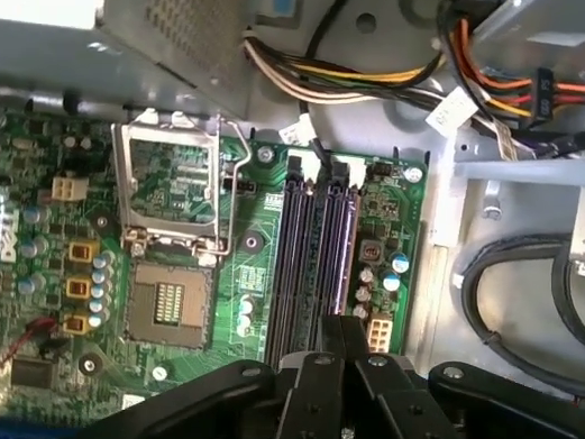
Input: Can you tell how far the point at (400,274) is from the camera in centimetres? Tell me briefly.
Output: Somewhere near 21.7 centimetres.
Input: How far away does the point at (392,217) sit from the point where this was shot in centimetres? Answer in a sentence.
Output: The camera is 21.5 centimetres from the point at (392,217).
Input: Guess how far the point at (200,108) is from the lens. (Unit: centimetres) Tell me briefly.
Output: Roughly 17.0 centimetres.
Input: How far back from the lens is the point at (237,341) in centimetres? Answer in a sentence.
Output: It's 22.7 centimetres away.
